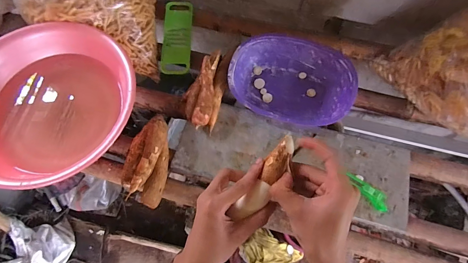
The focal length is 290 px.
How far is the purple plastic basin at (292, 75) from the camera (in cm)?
75.6
